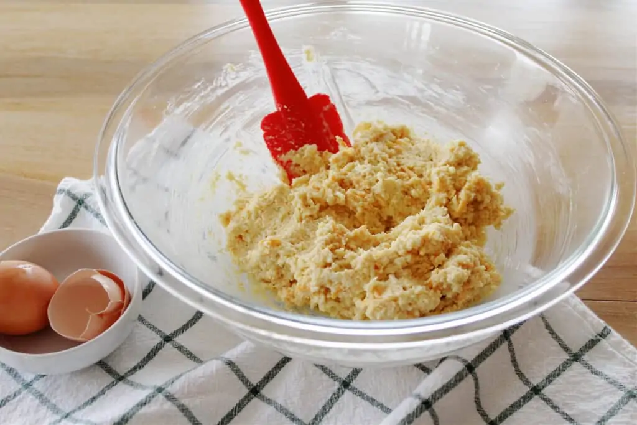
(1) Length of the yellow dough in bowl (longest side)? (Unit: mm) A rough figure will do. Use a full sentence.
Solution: In real life, the yellow dough in bowl is about 155 mm long.
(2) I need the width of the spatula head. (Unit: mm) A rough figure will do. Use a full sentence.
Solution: Width-wise, the spatula head comes in at 47 mm.
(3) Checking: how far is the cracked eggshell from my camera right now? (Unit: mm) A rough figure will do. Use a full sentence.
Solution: Seen from the camera, the cracked eggshell lies at a depth of 516 mm.
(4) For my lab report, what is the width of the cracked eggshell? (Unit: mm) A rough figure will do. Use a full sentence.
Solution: The width across the cracked eggshell works out to 46 mm.
